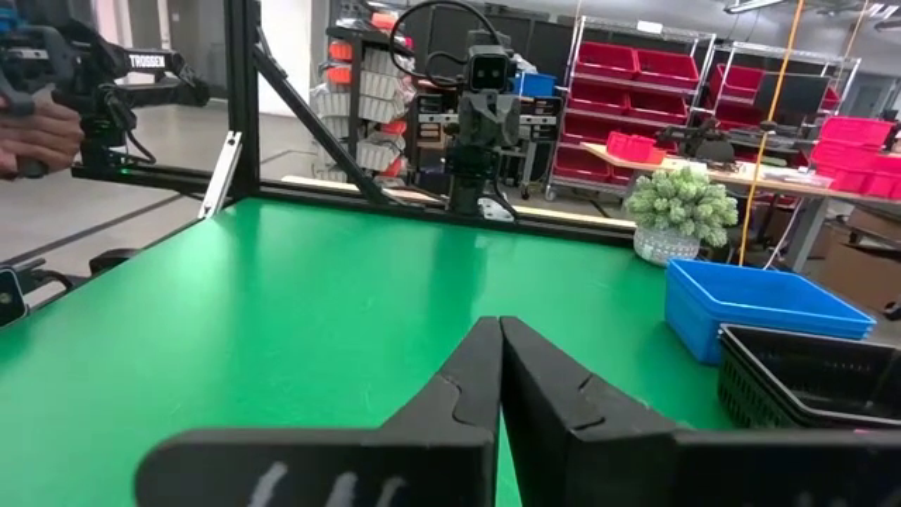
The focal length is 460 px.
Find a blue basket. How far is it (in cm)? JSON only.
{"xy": [532, 85], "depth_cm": 378.1}
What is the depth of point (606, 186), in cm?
437.5
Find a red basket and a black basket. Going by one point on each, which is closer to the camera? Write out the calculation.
Red basket: at (608, 61), depth ≈ 392.7 cm
Black basket: at (803, 380), depth ≈ 38.2 cm
Depths: 38.2 < 392.7
Answer: black basket
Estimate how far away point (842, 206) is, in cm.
325.3
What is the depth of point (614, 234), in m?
0.76
